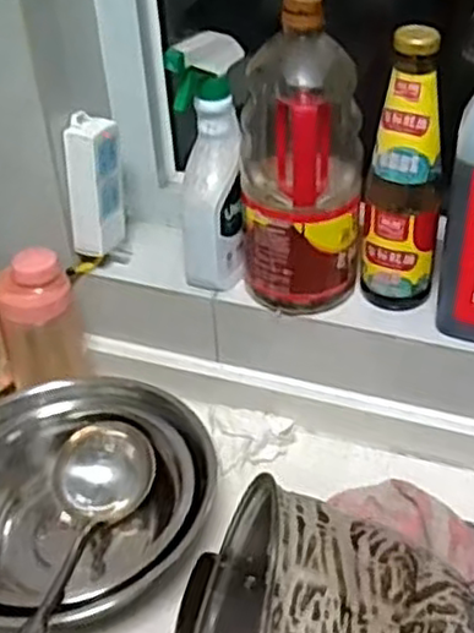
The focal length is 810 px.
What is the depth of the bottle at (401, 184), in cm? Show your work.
Opposite edges: (415, 24), (393, 310)
True span ≈ 25.4 cm
Apparent span = √((415 - 393)² + (310 - 24)²) = 287 px
Depth = focal length × true span / apparent span = 810 × 25.4 / 287 = 71.7 cm
